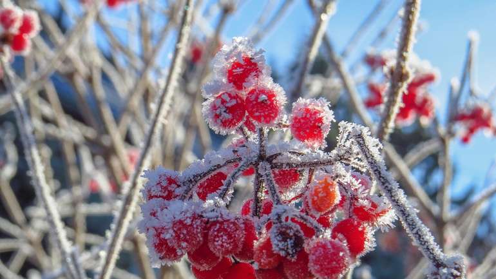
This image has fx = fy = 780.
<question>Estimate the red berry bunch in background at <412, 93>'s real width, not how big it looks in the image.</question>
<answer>Just about 4 cm.</answer>
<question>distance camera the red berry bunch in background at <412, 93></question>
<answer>The red berry bunch in background at <412, 93> sits about 34 cm away.</answer>
